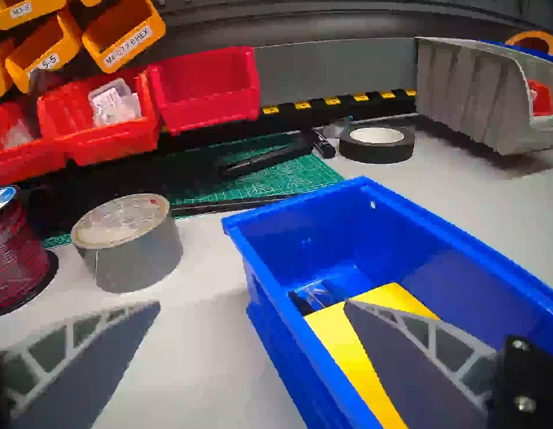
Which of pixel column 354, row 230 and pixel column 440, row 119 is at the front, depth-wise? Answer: pixel column 354, row 230
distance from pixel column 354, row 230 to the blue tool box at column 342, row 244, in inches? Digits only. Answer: 0.5
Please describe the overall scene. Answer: The photo shows a light-coloured work surface with an open blue bin in front, containing a yellow object. Rolls of tape and a green cutting mat lie on the surface, while red, orange and grey bins are visible towards the back. Two dark gripper fingers with a lattice pattern extend into the view from the bottom.
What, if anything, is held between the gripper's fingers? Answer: Nothing is clearly held.
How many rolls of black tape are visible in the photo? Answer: One.
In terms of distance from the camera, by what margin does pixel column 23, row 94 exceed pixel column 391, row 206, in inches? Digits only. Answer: 4.7
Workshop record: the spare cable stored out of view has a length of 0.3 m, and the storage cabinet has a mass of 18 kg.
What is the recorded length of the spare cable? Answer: The recorded length of the spare cable is 0.3 m.
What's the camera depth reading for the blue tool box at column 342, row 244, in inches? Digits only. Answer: 8.2
